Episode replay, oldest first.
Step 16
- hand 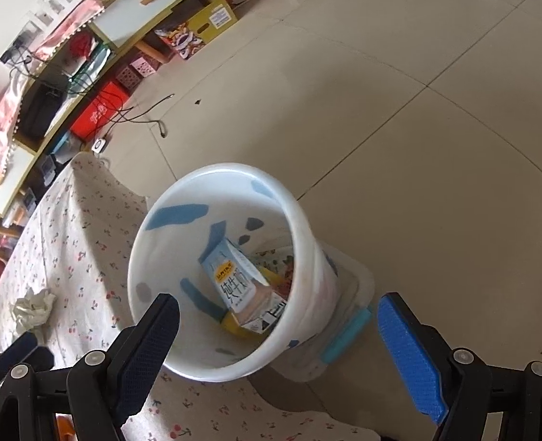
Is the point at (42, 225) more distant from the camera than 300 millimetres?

yes

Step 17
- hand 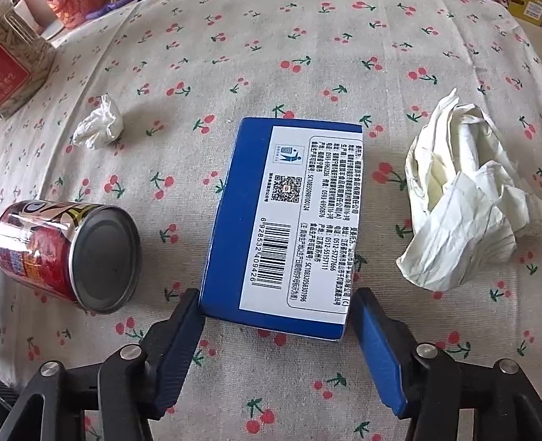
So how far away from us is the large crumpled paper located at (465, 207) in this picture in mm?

roughly 72 millimetres

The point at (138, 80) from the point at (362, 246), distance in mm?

roughly 196 millimetres

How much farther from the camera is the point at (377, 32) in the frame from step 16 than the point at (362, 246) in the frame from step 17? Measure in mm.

549 millimetres

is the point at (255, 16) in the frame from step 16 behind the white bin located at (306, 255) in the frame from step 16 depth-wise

yes

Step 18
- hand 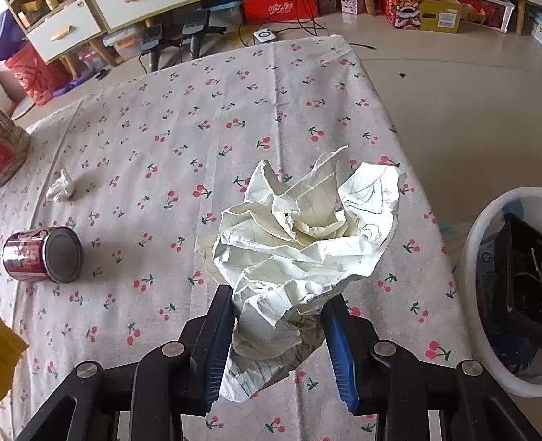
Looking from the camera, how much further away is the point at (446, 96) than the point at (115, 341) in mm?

roughly 466 millimetres

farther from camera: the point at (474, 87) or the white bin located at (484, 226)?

the point at (474, 87)

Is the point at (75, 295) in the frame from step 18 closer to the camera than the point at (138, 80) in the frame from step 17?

no

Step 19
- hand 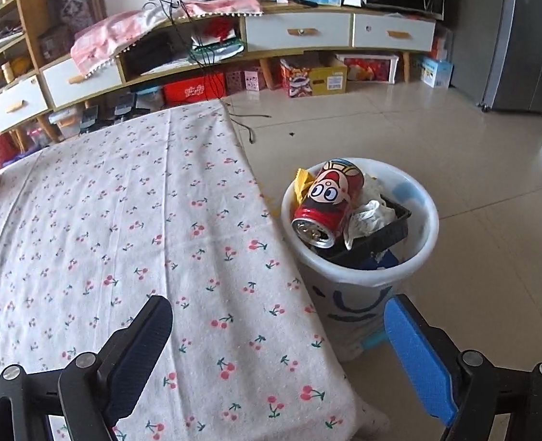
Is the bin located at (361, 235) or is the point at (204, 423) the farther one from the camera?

the bin located at (361, 235)

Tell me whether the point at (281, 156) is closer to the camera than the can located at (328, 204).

no

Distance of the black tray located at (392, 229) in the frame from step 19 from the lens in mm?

roughly 309 millimetres

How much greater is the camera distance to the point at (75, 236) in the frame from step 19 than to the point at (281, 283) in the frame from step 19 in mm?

roughly 52 millimetres

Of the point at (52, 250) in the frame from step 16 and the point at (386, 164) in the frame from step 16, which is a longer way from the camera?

the point at (386, 164) in the frame from step 16

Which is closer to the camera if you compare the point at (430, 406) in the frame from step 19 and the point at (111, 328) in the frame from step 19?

the point at (430, 406) in the frame from step 19

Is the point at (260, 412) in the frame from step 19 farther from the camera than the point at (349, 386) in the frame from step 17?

yes

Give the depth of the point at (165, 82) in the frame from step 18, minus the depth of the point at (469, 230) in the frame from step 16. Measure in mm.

-97 millimetres

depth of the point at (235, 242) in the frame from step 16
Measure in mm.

roughly 392 millimetres

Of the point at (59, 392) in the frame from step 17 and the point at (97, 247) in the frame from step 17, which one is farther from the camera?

the point at (97, 247) in the frame from step 17

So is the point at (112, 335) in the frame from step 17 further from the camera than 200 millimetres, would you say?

no

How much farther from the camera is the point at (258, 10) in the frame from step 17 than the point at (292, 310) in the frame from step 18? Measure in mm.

97 millimetres

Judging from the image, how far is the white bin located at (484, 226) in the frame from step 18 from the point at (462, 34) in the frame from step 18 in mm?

roughly 1094 millimetres

